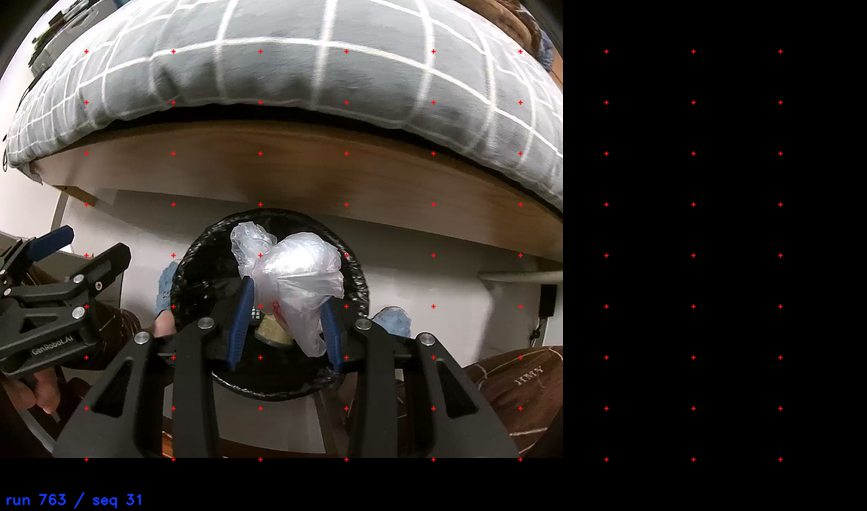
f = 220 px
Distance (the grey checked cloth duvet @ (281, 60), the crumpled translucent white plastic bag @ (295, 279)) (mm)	104
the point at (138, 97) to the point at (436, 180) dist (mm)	237
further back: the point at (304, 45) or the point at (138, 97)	point at (138, 97)
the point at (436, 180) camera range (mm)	154
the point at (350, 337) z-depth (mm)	71
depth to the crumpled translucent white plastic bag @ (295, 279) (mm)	105
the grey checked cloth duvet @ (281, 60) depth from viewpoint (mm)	76
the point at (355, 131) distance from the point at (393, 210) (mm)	136
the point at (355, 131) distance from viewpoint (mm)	140
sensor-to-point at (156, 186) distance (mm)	299
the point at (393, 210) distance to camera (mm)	239
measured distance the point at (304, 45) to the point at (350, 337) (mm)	122
